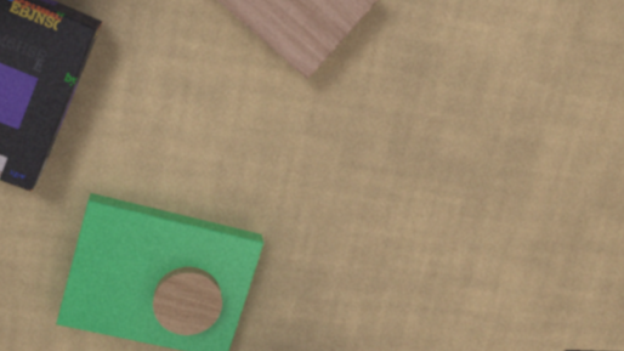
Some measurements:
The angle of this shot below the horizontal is 70 degrees.
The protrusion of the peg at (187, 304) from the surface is 0.6 centimetres.
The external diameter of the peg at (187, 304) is 2.9 centimetres.
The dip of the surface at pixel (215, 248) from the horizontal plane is 0 degrees.
